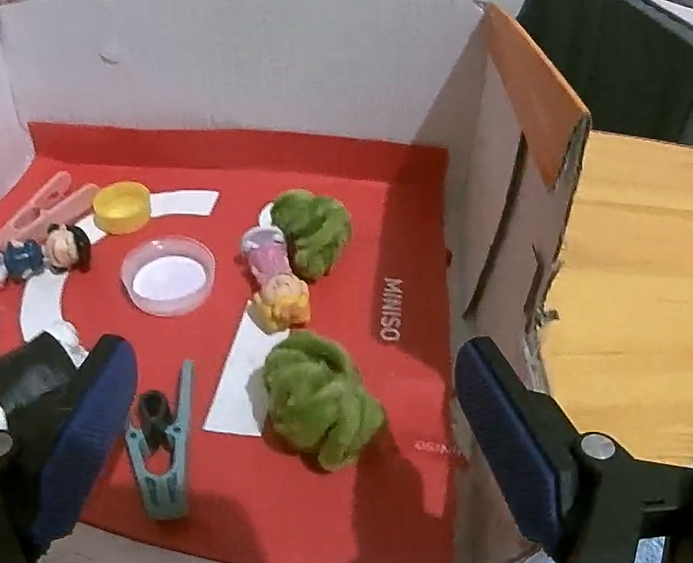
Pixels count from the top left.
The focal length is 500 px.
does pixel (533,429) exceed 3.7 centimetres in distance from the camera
Yes

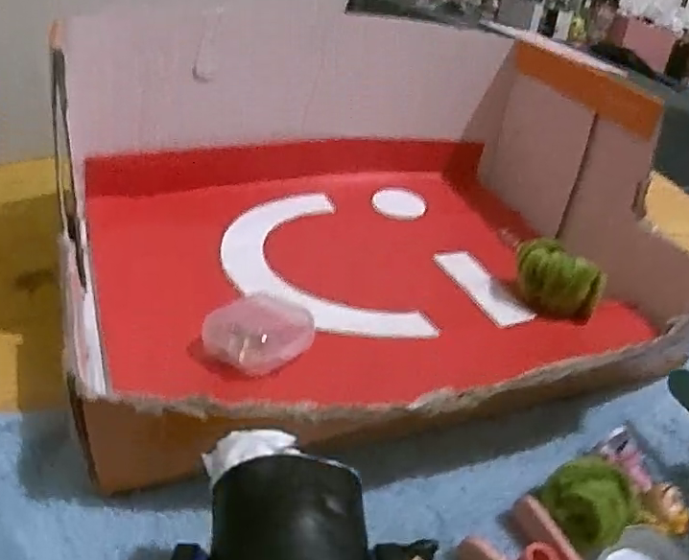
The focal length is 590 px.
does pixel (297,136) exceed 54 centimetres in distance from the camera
No

